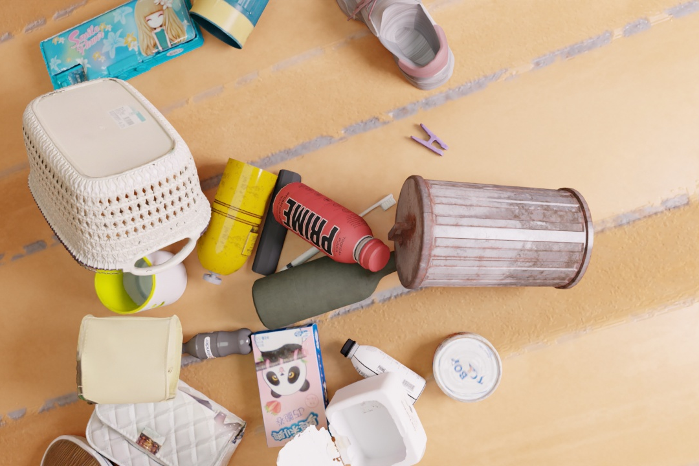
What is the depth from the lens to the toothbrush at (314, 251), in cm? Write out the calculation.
Edge pixels: (280, 271), (393, 196)
Real size parallel to the image plane ≈ 18.4 cm
Size in the image = √((393 - 280)² + (271 - 196)²) = 136 px
Focal length ≈ 590 px
Depth = focal length × real size / size in the image = 590 × 18.4 / 136 = 79.8 cm
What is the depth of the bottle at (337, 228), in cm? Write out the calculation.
Edge pixels: (273, 204), (394, 204)
Real size parallel to the image plane ≈ 15.1 cm
Size in the image = 394 - 273 = 121 px
Depth = focal length × real size / size in the image = 590 × 15.1 / 121 = 73.6 cm
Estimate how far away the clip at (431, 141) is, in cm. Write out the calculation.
Edge pixels: (420, 126), (448, 147)
Real size parallel to the image plane ≈ 4.7 cm
Size in the image = √((448 - 420)² + (147 - 126)²) = 35 px
Depth = focal length × real size / size in the image = 590 × 4.7 / 35 = 79.2 cm
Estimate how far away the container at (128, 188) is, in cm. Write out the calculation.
Edge pixels: (116, 79), (116, 269)
Real size parallel to the image plane ≈ 23.7 cm
Size in the image = 269 - 79 = 190 px
Depth = focal length × real size / size in the image = 590 × 23.7 / 190 = 73.6 cm
